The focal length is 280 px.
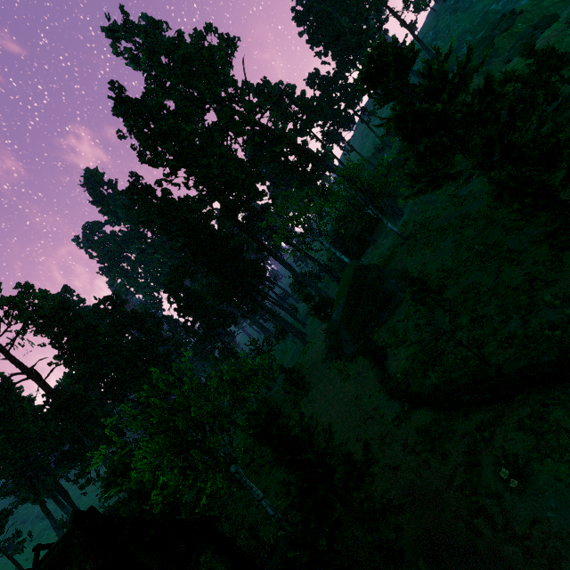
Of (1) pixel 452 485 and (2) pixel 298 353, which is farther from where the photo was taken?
(2) pixel 298 353

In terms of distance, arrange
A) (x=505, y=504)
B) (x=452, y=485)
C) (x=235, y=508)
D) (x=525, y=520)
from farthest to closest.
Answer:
1. (x=235, y=508)
2. (x=452, y=485)
3. (x=505, y=504)
4. (x=525, y=520)

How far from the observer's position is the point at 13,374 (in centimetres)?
3684

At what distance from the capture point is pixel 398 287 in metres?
24.4

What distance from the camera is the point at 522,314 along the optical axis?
11.6m

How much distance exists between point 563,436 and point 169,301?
4901 cm

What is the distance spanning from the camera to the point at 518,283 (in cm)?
1330

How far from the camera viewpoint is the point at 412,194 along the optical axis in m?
17.9

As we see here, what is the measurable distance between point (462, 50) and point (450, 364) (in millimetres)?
73686

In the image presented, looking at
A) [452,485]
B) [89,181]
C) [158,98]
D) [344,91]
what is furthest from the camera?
[89,181]

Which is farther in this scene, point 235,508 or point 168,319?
point 168,319

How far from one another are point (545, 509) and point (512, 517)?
2.90 ft

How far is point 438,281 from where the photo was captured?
21.0 m

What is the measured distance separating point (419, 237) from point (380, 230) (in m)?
26.4

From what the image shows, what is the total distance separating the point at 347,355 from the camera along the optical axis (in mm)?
24969

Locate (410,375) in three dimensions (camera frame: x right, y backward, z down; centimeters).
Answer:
(675, -1538, 488)

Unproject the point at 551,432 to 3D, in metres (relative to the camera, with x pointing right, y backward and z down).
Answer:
(6.98, -7.46, 3.86)

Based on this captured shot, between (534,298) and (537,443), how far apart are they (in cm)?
639

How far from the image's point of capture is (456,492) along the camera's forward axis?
8.82m

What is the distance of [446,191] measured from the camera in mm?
35469

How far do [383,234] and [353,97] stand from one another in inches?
1201

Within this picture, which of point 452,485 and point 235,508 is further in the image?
point 235,508

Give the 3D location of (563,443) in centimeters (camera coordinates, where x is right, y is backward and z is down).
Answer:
(690, -706, 392)
